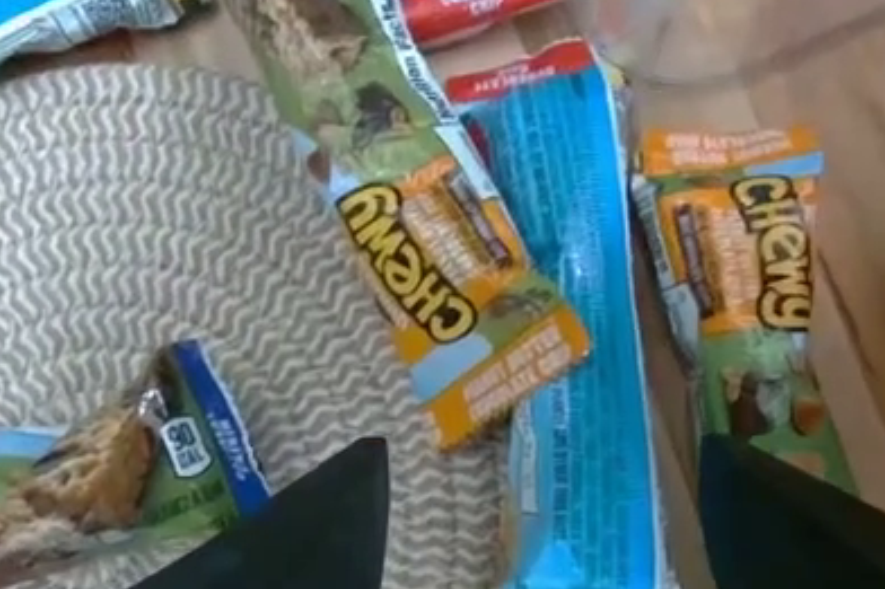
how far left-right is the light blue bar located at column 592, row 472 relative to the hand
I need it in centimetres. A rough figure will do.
right by 1
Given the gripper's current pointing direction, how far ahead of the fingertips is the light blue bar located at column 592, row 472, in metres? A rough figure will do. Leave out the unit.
0.03
